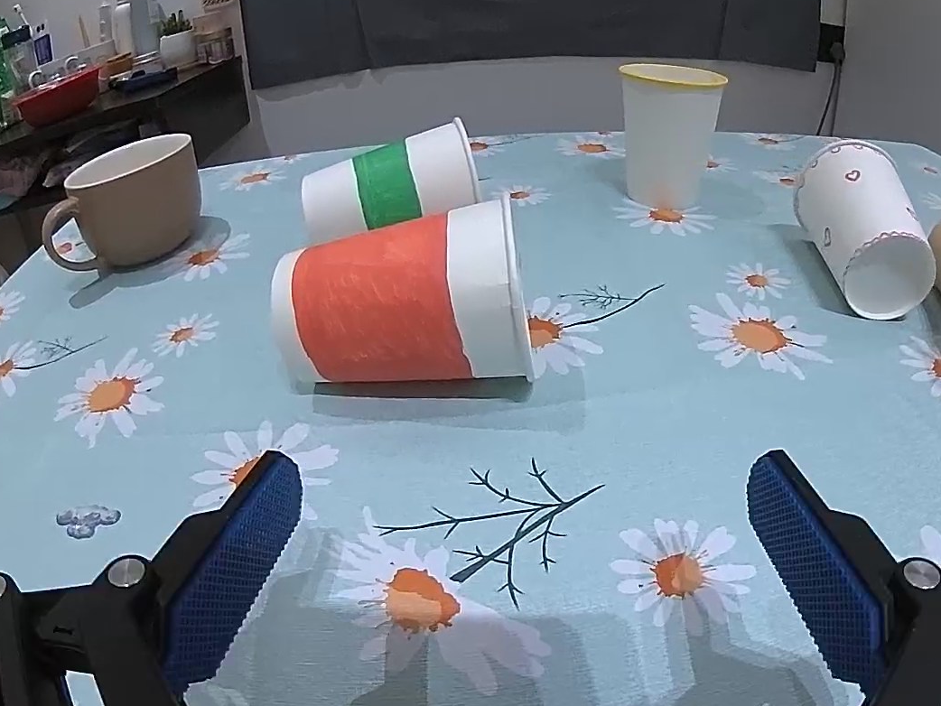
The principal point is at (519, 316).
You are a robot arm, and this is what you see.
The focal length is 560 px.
Q1. Tell me the x, y and z of the orange-banded cup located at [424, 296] as seen from the camera, in inches, with x right, y down, z forward.
A1. -1.2, -0.1, 7.0

Q2. What is the position of the tan mug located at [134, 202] expressed in the camera frame? Axes: x right, y down, z forward. Answer in inches.
A2. -9.4, -2.4, 11.0

